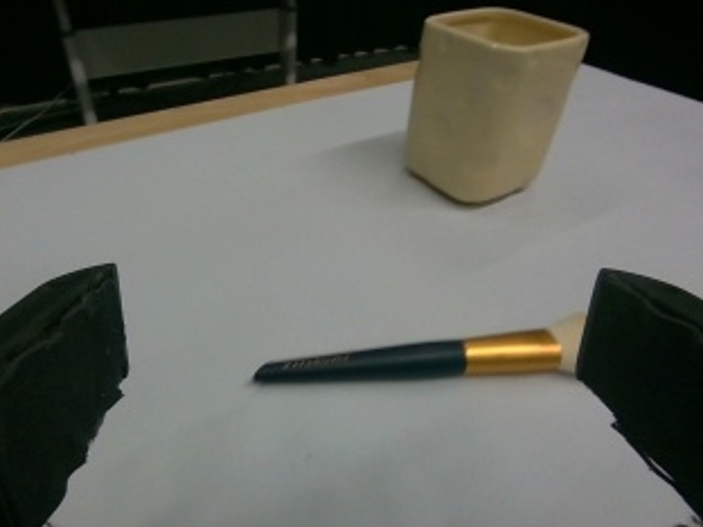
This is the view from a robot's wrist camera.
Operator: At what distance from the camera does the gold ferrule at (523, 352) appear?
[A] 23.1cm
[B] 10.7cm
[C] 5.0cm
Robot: A
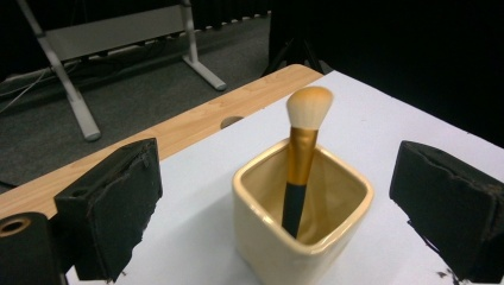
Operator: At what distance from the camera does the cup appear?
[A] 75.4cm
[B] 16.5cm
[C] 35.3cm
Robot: B
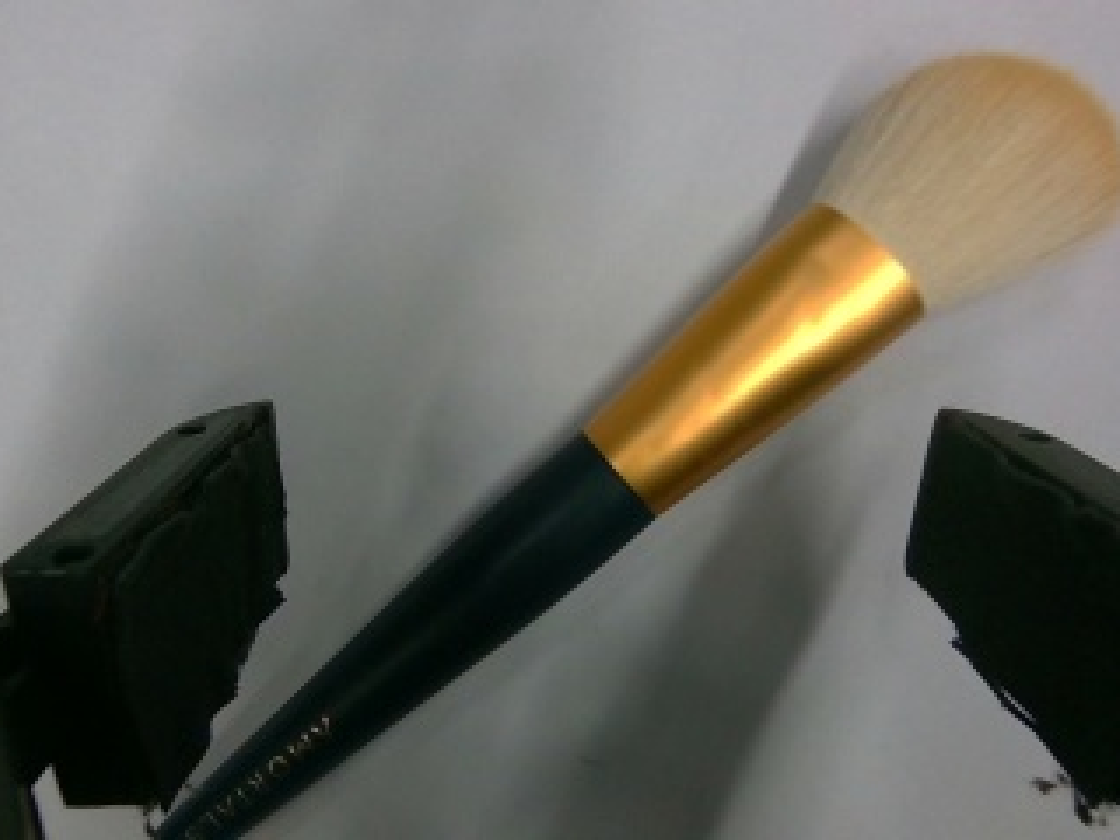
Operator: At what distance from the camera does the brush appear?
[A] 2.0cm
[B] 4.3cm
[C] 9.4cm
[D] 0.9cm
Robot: C
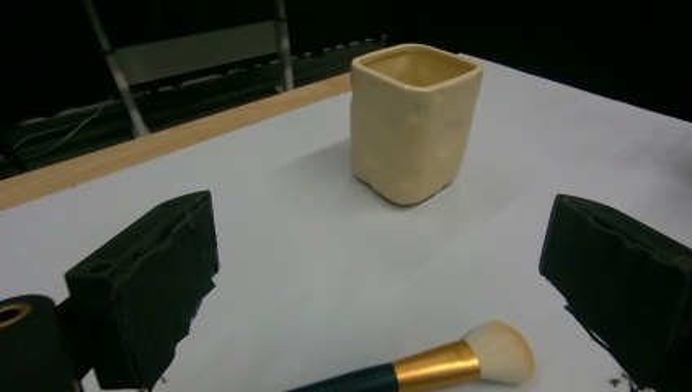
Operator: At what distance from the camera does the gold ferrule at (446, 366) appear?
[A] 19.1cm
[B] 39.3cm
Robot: A
